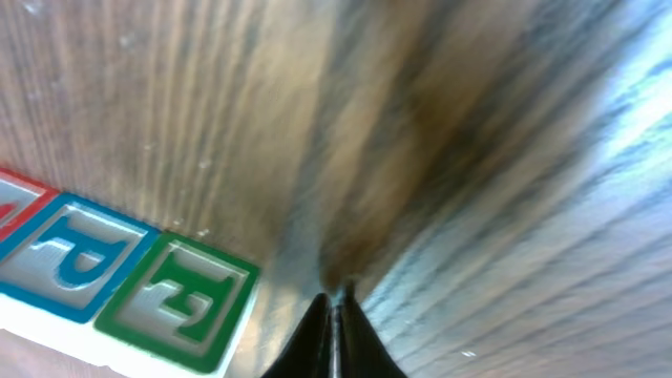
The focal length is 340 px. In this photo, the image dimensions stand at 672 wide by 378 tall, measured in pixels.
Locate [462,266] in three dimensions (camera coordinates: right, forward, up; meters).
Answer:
(0.028, 0.074, -0.017)

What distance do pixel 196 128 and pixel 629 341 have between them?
0.105m

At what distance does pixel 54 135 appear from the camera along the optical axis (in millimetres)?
81

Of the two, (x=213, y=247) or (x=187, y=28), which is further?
(x=213, y=247)

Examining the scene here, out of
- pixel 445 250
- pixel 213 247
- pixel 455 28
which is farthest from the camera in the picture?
pixel 213 247

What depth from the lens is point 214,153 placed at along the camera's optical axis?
71mm

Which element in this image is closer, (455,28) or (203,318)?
(455,28)

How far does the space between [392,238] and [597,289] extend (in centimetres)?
4.2

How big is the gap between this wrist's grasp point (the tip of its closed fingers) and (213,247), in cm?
3.8

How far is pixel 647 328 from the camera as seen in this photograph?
0.072 metres

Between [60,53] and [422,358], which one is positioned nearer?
[60,53]

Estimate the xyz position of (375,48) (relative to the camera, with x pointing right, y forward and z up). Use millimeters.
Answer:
(6, 49, 20)

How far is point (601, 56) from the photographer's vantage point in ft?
0.138

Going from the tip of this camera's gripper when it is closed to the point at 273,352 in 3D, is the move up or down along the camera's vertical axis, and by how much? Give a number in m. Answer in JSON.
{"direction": "down", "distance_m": 0.031}

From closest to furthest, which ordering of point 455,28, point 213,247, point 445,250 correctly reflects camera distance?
point 455,28 < point 445,250 < point 213,247

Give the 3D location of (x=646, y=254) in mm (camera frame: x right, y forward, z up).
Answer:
(55, 59, -12)

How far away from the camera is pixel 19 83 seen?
0.072 m

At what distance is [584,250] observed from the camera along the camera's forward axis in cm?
6.3

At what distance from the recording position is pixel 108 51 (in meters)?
0.061

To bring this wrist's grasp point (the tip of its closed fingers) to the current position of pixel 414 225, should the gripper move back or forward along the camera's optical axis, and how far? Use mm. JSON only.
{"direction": "back", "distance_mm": 25}

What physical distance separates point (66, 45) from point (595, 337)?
0.127 metres

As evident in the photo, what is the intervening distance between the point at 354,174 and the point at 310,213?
0.053 ft

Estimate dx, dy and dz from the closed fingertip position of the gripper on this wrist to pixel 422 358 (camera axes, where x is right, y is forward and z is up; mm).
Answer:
(28, 12, -19)

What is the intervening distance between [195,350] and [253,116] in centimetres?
5.7

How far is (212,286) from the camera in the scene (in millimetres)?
90

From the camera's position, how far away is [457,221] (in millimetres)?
66
